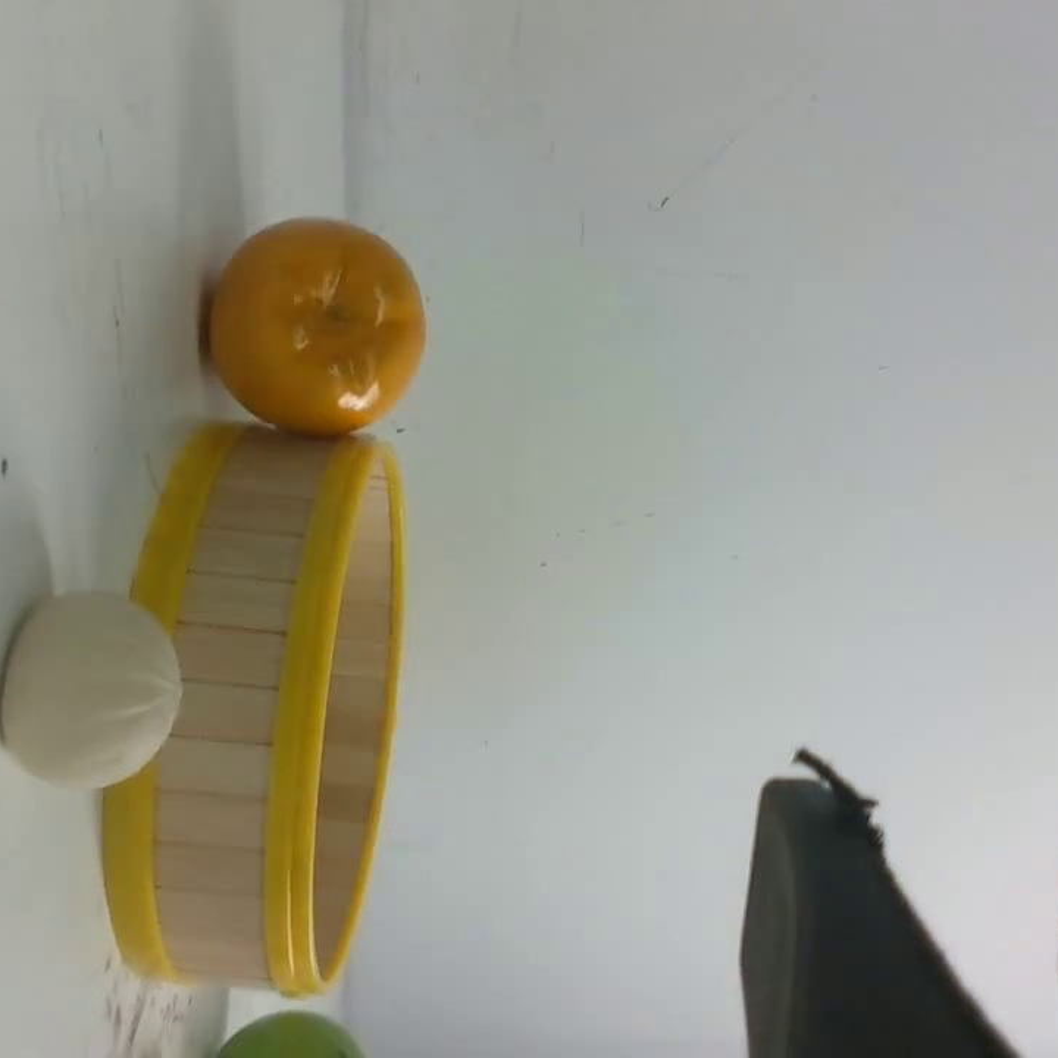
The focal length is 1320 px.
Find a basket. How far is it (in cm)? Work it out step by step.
Position in the image: (271, 567)
Endpoints: (218, 980), (293, 439)
Apparent size = sqrt((293 - 218)**2 + (980 - 439)**2) = 546 px
Actual size ~ 19.4 cm
Distance from the camera = focal length * actual size / apparent size = 1320 * 19.4 / 546 = 46.9 cm
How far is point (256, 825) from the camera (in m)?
0.43
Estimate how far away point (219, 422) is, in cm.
50.8
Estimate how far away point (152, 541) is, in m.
0.44
